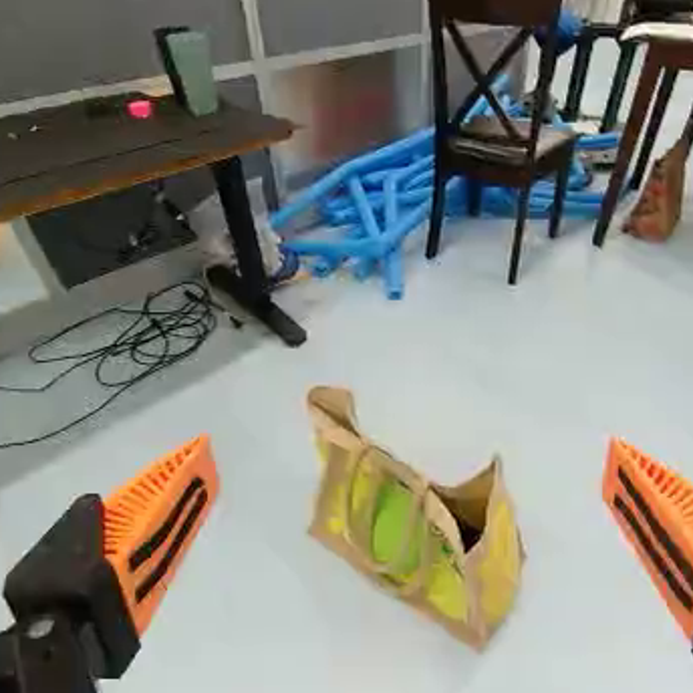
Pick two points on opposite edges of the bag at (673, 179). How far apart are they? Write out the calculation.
True size ≈ 42.6 cm
Edge pixels: (644, 238), (690, 146)
Size in pixels = √((690 - 644)² + (238 - 146)²) = 103 px
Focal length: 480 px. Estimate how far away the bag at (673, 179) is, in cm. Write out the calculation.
Depth = focal length × true size / size in pixels = 480 × 42.6 / 103 = 198.5 cm
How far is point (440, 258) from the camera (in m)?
1.943
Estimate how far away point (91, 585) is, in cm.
11.2
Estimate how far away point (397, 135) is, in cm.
227.4
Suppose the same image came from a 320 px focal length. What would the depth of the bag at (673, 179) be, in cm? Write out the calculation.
Depth = focal length × true size / size in pixels = 320 × 42.6 / 103 = 132.3 cm
